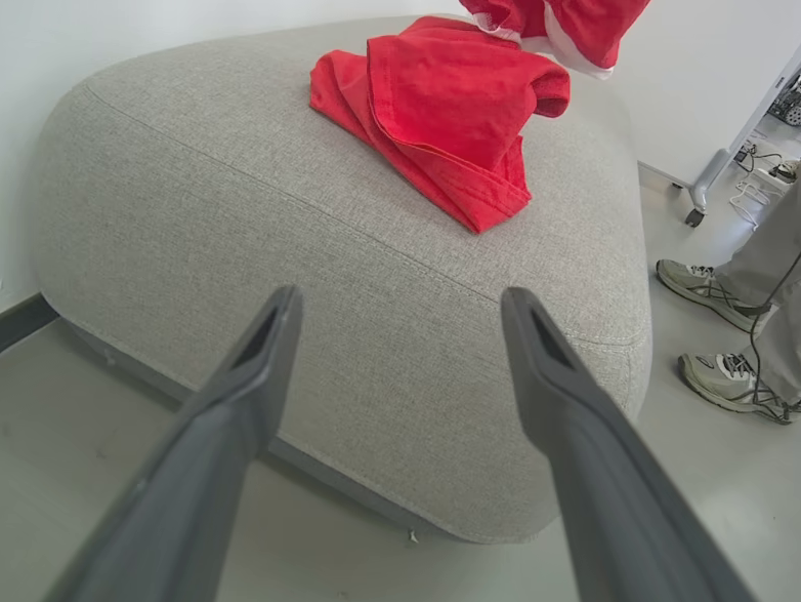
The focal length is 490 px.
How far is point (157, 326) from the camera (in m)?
0.433
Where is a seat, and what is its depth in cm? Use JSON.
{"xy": [359, 232], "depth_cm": 36.7}
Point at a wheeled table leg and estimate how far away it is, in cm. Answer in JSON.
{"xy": [716, 171], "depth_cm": 201.1}
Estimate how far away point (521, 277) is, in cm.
37.4
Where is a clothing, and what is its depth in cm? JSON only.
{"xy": [441, 108], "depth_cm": 39.0}
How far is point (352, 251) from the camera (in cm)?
36.4
